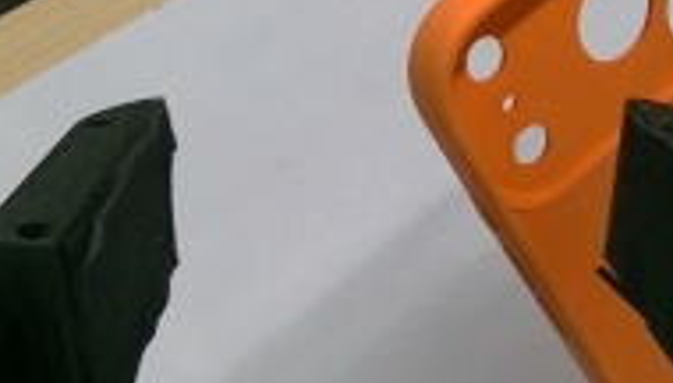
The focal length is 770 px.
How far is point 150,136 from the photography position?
0.314 ft

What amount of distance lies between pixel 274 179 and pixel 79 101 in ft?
0.381

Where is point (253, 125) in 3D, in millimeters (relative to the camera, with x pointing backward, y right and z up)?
(-350, -38, 30)

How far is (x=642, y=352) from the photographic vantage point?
0.159 meters

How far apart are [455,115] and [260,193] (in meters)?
0.212

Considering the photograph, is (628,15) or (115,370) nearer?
(115,370)

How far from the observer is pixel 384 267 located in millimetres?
292

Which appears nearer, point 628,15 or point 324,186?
point 324,186

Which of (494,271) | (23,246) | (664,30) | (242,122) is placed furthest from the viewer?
(242,122)

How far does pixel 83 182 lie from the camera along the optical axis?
0.083 metres

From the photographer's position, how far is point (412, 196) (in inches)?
12.32

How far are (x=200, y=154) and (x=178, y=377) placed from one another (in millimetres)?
107

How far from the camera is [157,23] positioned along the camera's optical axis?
0.408m

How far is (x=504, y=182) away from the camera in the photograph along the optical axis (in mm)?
136

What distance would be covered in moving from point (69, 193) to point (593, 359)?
107mm

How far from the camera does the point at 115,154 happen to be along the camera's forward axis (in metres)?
0.089

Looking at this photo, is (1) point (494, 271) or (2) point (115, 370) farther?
(1) point (494, 271)

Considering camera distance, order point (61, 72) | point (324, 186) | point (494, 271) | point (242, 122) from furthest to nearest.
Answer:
point (61, 72) → point (242, 122) → point (324, 186) → point (494, 271)

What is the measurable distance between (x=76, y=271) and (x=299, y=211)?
241mm

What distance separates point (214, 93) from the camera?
367 millimetres

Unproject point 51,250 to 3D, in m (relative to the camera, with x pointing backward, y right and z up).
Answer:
(-0.072, -0.026, -0.005)

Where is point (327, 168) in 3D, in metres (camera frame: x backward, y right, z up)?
(-0.328, -0.004, 0.010)

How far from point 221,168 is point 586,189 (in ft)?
0.706
